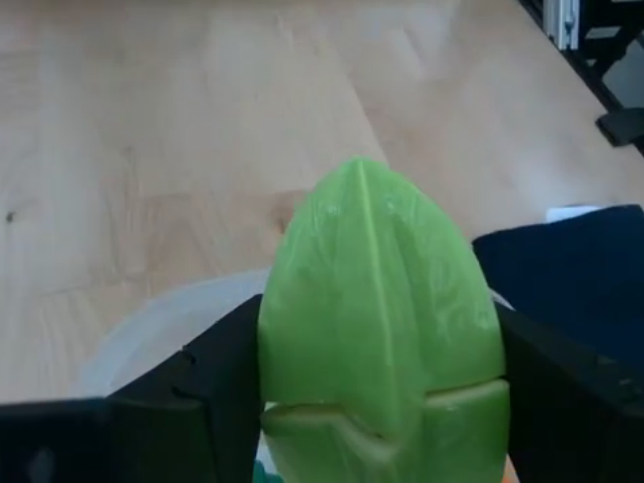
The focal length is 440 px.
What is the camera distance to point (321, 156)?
0.847ft

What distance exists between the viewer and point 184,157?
0.812 ft

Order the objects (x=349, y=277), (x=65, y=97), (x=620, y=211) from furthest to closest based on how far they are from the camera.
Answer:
(x=65, y=97), (x=620, y=211), (x=349, y=277)

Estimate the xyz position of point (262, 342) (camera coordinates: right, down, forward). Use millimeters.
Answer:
(-11, 19, 84)

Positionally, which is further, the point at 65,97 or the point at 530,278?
the point at 65,97

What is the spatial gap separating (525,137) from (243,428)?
279 millimetres

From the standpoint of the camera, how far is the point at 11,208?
8.68 inches

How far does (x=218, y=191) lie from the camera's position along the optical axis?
238 mm

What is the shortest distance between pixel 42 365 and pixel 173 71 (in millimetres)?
187

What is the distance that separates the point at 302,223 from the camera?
88 millimetres

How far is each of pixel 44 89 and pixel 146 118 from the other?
63 mm

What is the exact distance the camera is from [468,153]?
272 millimetres

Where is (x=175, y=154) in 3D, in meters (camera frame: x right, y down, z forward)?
(-0.082, -0.049, 0.248)

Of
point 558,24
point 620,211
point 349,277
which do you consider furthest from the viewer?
point 558,24

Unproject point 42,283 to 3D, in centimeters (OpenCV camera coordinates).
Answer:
(-12.7, 1.9, 20.3)

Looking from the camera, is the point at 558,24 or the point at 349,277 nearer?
the point at 349,277

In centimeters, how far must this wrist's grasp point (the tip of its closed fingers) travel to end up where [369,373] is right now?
3.4

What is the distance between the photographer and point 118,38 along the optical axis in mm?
291

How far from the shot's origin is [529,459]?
0.255ft

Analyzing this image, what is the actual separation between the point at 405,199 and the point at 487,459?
0.052m

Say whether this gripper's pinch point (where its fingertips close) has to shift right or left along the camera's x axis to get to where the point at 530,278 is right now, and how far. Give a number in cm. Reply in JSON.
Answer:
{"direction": "right", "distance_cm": 9.0}

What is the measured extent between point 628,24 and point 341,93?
415 millimetres

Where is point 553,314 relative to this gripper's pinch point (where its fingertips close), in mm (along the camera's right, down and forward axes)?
(99, 16, 99)

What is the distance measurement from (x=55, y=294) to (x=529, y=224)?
24.9cm

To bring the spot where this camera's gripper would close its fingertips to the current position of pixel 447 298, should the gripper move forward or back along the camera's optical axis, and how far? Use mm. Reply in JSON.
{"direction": "back", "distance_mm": 29}

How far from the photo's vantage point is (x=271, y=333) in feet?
0.277

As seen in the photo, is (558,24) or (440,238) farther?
(558,24)
